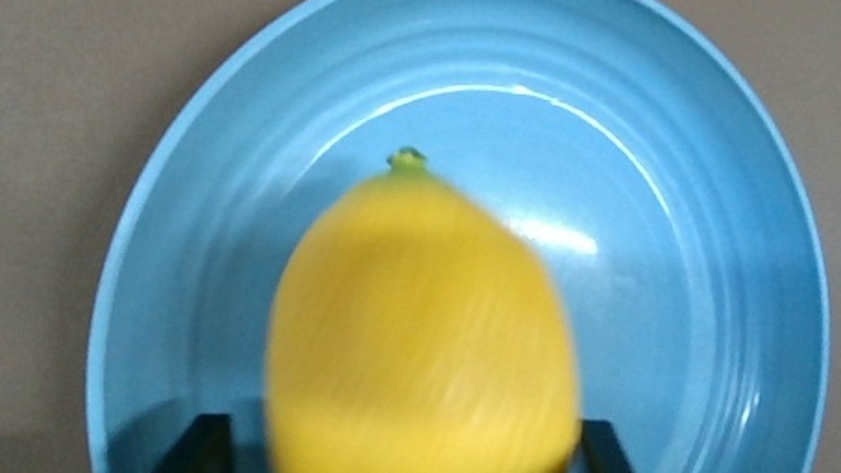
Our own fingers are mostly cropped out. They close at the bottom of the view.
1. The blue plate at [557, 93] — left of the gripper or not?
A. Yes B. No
B.
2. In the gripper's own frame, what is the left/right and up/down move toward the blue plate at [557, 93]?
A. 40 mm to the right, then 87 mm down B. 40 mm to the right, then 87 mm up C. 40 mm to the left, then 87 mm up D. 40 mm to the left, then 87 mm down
B.
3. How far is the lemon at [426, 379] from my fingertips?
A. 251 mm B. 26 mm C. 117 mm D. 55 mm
D.
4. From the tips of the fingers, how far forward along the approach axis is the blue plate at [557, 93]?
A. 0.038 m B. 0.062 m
A.
